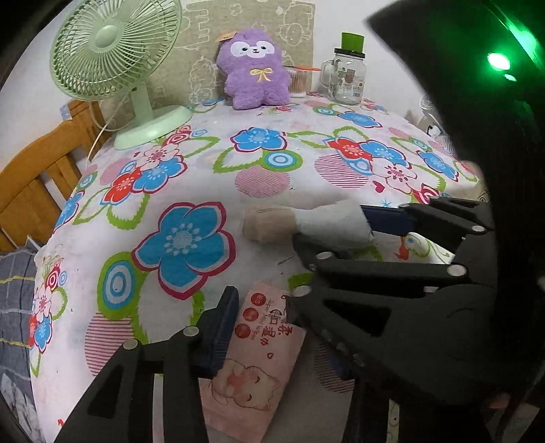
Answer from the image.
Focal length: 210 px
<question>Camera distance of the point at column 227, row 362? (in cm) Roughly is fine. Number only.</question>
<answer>9</answer>
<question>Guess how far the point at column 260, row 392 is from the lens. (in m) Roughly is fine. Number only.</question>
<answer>0.09</answer>
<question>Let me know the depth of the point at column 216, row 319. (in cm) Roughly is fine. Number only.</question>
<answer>9</answer>
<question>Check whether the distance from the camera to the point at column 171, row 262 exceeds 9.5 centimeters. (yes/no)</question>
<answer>yes</answer>
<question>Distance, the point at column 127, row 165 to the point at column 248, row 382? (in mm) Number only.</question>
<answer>309</answer>
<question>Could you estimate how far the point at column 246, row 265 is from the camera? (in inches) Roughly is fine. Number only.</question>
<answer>6</answer>
